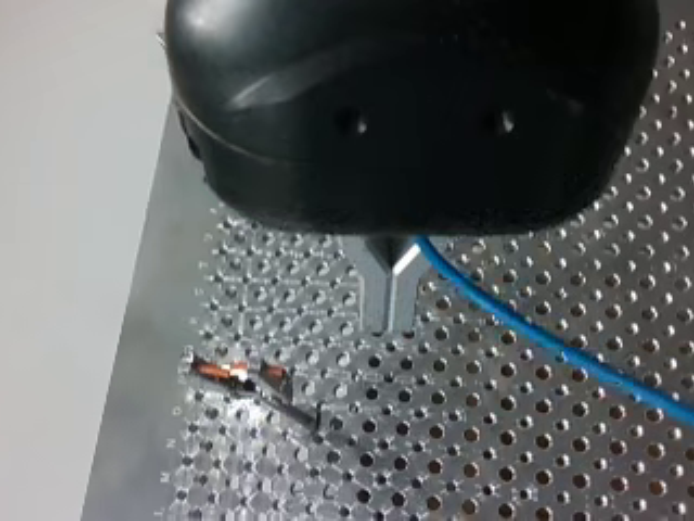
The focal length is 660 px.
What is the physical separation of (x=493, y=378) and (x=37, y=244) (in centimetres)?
33.2

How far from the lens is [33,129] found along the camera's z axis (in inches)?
20.31

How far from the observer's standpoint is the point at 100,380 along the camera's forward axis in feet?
1.413

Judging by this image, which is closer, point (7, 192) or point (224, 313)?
point (224, 313)

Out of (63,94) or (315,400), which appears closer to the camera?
(315,400)

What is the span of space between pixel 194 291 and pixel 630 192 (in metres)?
0.290

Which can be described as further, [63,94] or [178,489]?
[63,94]

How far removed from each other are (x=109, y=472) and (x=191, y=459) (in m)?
0.053

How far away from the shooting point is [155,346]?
43.2 cm

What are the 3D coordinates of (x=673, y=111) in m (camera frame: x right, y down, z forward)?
(0.213, -0.097, 0.440)

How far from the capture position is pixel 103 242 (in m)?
0.470

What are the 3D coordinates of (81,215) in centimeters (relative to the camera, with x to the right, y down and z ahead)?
(-19.4, -3.2, 48.1)

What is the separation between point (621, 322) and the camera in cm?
39.5

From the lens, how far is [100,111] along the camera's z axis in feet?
1.700

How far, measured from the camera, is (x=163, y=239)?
460mm

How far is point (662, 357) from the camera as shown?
38.5cm

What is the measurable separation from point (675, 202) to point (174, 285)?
32.7cm

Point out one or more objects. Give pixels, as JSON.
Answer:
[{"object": "blue cable", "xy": [564, 348]}]
